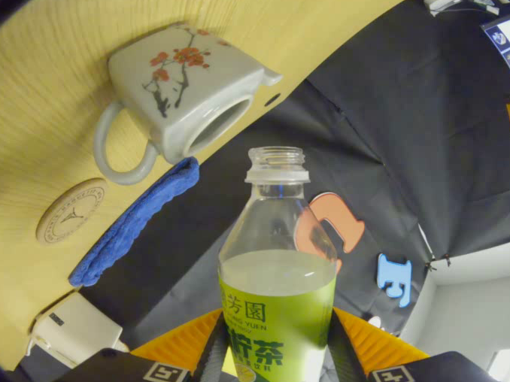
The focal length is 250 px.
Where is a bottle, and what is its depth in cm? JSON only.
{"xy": [278, 255], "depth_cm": 10.6}
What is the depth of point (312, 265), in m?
0.107
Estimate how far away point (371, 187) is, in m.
0.778
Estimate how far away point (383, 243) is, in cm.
94.7
